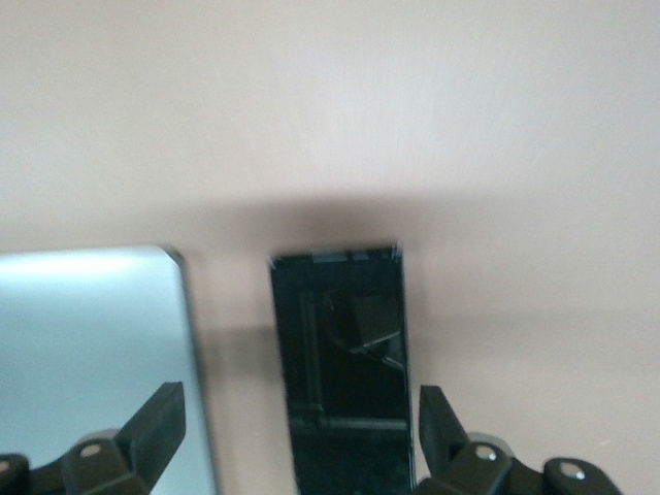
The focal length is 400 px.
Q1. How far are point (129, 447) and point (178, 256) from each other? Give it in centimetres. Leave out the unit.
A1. 12.9

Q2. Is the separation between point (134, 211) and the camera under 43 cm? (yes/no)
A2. yes

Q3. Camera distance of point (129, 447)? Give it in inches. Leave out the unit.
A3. 4.4

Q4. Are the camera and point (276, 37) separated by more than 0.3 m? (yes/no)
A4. no

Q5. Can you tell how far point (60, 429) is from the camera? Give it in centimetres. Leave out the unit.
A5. 24.6

